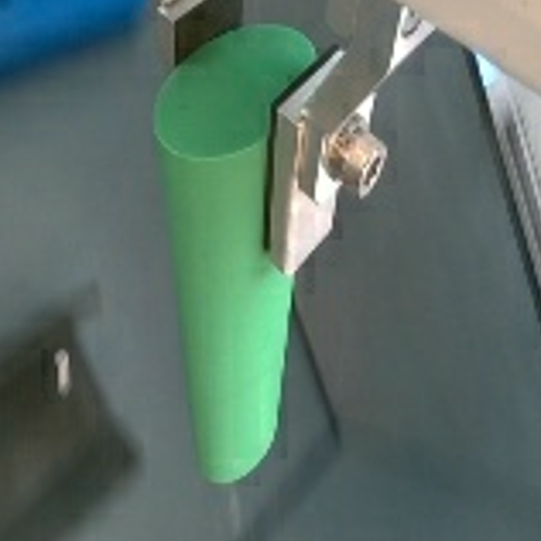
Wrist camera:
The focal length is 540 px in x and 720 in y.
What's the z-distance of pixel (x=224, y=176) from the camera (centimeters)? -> 12.1
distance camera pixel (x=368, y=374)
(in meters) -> 0.548
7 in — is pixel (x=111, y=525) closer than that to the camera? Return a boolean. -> false
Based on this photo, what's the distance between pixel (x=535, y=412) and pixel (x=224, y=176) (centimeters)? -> 50.7
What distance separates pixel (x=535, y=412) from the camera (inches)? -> 21.1
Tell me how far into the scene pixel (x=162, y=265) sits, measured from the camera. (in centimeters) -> 46.0
